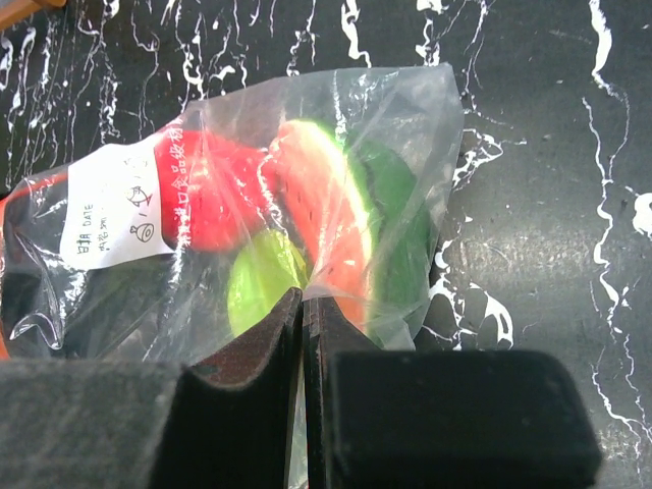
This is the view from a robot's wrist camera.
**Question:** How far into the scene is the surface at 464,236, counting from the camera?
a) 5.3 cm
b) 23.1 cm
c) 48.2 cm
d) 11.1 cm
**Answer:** b

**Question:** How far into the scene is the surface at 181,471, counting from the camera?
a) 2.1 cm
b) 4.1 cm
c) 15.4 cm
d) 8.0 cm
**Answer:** b

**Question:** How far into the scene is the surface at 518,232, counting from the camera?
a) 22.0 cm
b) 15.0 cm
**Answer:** a

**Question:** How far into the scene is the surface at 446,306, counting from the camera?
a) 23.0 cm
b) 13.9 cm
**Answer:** a

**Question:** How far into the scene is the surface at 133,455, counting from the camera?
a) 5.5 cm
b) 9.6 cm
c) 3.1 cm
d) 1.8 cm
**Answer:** c

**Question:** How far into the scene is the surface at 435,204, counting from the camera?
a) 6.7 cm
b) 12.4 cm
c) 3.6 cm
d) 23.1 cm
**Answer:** d

